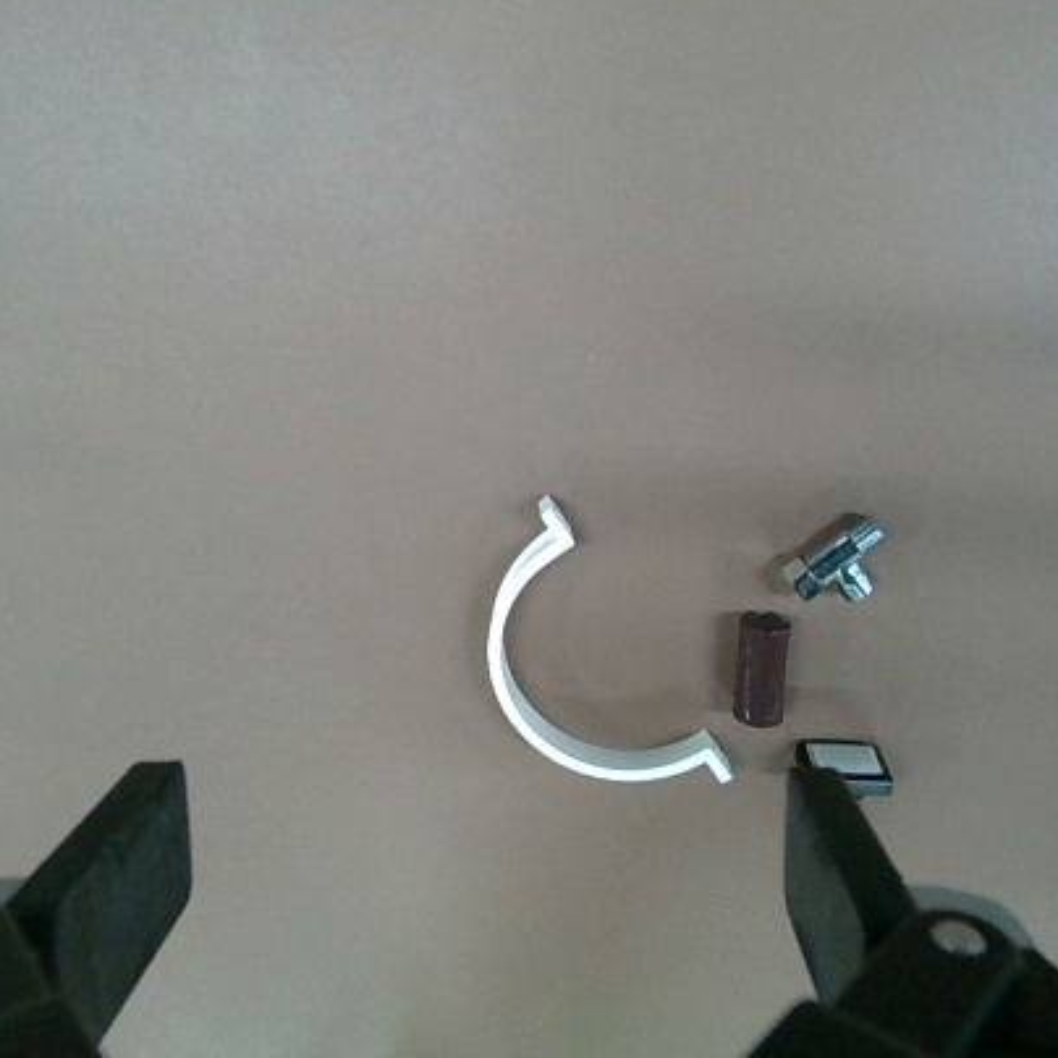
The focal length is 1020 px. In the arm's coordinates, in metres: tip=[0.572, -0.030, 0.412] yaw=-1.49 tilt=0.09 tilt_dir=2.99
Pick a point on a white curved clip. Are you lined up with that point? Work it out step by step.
White curved clip: at (504, 650)
Going straight down, the gripper lands at: (548, 418)
Gap right in the picture ≈ -0.029 m
Gap up in the picture ≈ -0.139 m
Picture right, in the arm's axes = (cos(yaw), sin(yaw)) = (cos(-1.49), sin(-1.49)) = (0.081, -0.997)
Picture up, in the arm's axes = (-sin(yaw), cos(yaw)) = (0.997, 0.081)
Move = gap right × picture right + gap up × picture up = -0.029 × (0.081, -0.997) + (-0.139) × (0.997, 0.081) = (-0.141, 0.018) m
Goal = tip + move = (0.572, -0.030) + (-0.141, 0.018) = (0.431, -0.012) m
Length of the move = √((-0.141)² + 0.018²) = 0.142 m
Lined up (within 0.02 m)? 0.142 ≥ 0.02, so no
